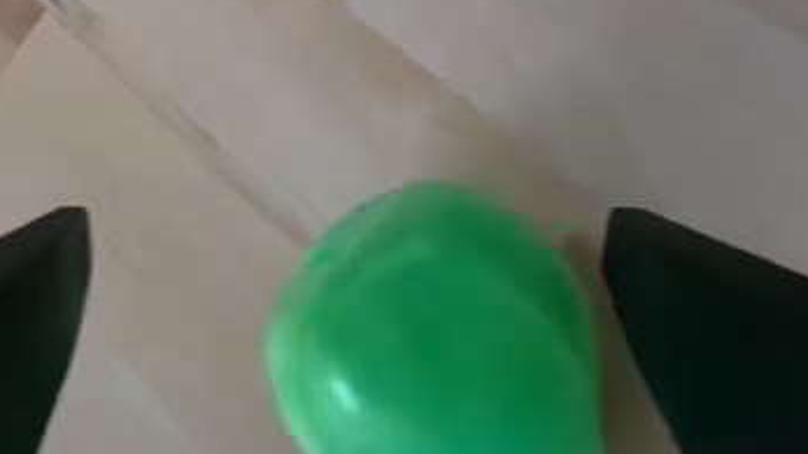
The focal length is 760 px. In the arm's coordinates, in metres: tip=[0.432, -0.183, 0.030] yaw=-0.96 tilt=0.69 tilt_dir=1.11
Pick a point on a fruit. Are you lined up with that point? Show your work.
Fruit: pixel (443, 350)
Where the gripper would land if lowered vertically: (366, 247)
Offset right in the picture ~ 0.012 m
Offset up in the picture ~ -0.014 m
Picture right, in the arm's axes = (cos(yaw), sin(yaw)) = (cos(-0.96), sin(-0.96)) = (0.574, -0.819)
Picture up, in the arm's axes = (-sin(yaw), cos(yaw)) = (0.819, 0.574)
Move = offset right * picture right + offset up * picture up = 0.012 * (0.574, -0.819) + (-0.014) * (0.819, 0.574) = (-0.005, -0.018) m
Goal = tip + move = (0.432, -0.183) + (-0.005, -0.018) = (0.427, -0.201) m
Distance to move = sqrt((-0.005)**2 + (-0.018)**2) = 0.019 m
Lined up (within 0.02 m)? 0.019 < 0.02, so yes
